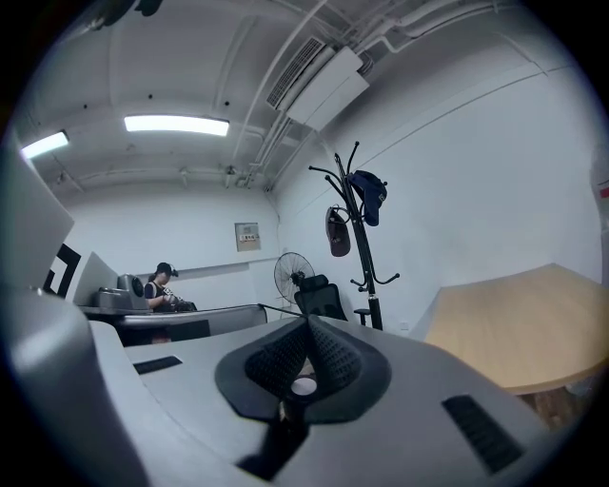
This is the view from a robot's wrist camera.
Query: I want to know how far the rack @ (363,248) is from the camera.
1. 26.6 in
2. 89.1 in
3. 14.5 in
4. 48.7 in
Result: 1
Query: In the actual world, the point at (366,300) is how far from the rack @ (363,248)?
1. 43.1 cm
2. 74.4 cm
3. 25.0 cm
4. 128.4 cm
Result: 4
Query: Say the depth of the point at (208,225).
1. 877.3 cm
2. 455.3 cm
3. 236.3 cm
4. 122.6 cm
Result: 3
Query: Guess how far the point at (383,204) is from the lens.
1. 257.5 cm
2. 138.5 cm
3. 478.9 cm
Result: 2
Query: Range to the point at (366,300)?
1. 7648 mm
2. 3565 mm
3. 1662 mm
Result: 3
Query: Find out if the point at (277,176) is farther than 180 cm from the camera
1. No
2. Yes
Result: 2
